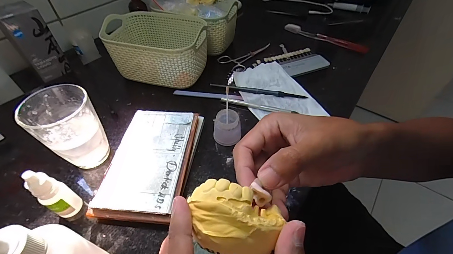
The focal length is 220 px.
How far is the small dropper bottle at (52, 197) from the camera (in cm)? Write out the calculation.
Edges: (22, 173), (79, 211)
Real size: about 7.0 cm
Size in the image = sqrt((79 - 22)^2 + (211 - 173)^2) = 69 px
Distance = focal length * real size / size in the image = 220 * 7.0 / 69 = 22.3 cm
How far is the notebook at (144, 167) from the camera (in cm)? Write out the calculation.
Edges: (176, 112), (127, 221)
Real size: about 15.5 cm
Size in the image = sqrt((176 - 127)^2 + (221 - 112)^2) = 120 px
Distance = focal length * real size / size in the image = 220 * 15.5 / 120 = 28.4 cm
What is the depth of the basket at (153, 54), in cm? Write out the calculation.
Edges: (99, 37), (207, 37)
Real size: about 19.9 cm
Size in the image = 207 - 99 = 108 px
Distance = focal length * real size / size in the image = 220 * 19.9 / 108 = 40.5 cm
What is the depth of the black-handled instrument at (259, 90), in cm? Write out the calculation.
Edges: (210, 85), (308, 98)
Real size: about 17.2 cm
Size in the image = sqrt((308 - 210)^2 + (98 - 85)^2) = 99 px
Distance = focal length * real size / size in the image = 220 * 17.2 / 99 = 38.2 cm
